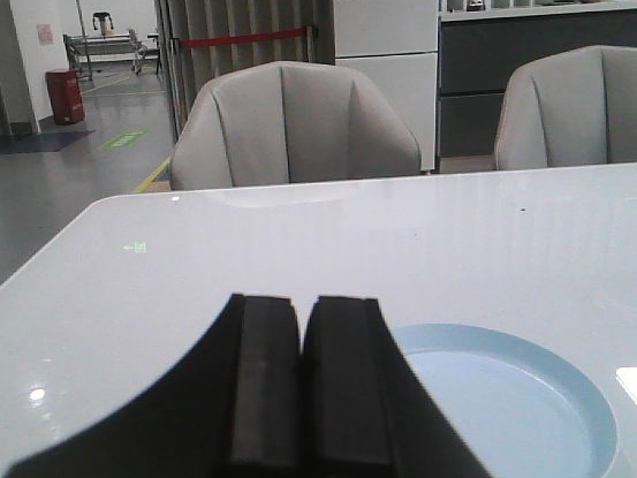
### What's the camera's distance to point column 258, row 154?
45.1 in

### Along the viewing direction, how far away is point column 248, row 215?
30.9 in

### Okay, point column 122, row 232 versus point column 508, row 359: which one's closer to the camera?
point column 508, row 359

### If I drew a straight line from point column 508, row 359 to the plate near column 513, row 402, how long would it be?
2.0 in

### Depth reading at the plate near column 513, row 402?
15.8 in

### distance from camera to point column 577, row 359?
17.4 in

### How far off is point column 258, row 154 from point column 122, row 232?
17.8 in

### Is it point column 283, row 467 or point column 253, row 103 that's closer to the camera?
point column 283, row 467

